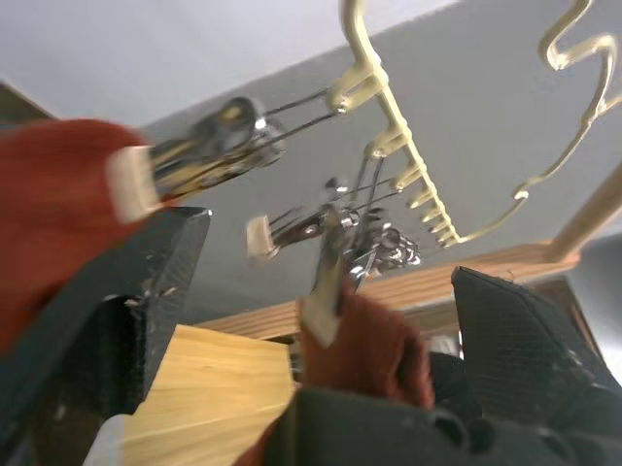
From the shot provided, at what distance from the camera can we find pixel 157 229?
80 millimetres

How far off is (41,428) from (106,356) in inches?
0.51

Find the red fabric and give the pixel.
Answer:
(54, 210)

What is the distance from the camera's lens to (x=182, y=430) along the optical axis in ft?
1.08

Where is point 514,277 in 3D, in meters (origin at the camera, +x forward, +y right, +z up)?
(0.531, 0.285, -0.062)

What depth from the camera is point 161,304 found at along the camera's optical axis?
7.1 cm

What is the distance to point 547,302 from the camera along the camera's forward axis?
8.4 centimetres

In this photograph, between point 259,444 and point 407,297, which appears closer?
point 259,444

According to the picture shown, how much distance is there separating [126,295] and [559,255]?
1.863 feet

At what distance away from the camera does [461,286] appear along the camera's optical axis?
10.5 cm

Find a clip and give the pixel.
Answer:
[210,146]

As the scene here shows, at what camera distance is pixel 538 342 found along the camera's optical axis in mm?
75

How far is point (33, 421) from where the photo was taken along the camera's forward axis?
5.2cm

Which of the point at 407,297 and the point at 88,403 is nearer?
the point at 88,403

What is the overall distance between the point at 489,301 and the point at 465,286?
11 mm

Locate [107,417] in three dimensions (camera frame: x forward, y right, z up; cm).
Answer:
(6.8, -3.6, -3.3)

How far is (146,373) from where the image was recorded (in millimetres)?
70

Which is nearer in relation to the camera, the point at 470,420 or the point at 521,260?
the point at 470,420
